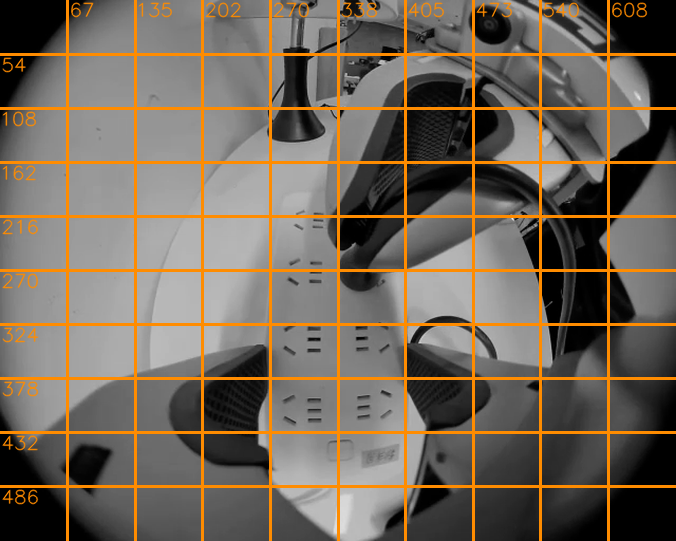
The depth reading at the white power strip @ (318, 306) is ninety-five millimetres.
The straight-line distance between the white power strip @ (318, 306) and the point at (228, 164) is two hundred forty-two millimetres.
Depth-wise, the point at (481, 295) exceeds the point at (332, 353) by sixty-seven millimetres.
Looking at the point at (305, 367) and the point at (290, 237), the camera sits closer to the point at (305, 367).
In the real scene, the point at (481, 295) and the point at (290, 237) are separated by two hundred sixteen millimetres, point to point.
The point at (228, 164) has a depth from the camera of one hundred seventy-six millimetres.
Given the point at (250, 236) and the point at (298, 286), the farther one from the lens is the point at (250, 236).
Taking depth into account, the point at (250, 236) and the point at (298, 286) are eighty-two millimetres apart.
